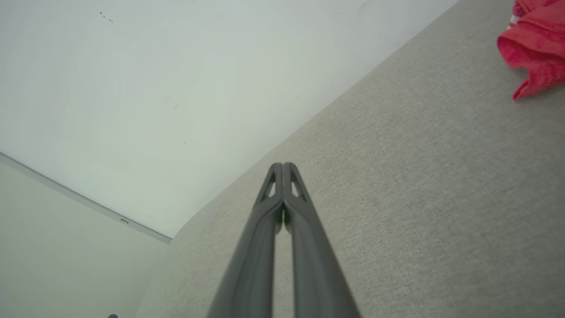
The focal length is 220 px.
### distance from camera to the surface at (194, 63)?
0.578 metres.

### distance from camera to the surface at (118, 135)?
0.728 metres.

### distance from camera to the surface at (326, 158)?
0.317 metres.

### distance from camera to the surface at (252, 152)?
0.729 metres.

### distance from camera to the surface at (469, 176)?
0.165 metres.

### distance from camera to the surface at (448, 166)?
0.182 metres.

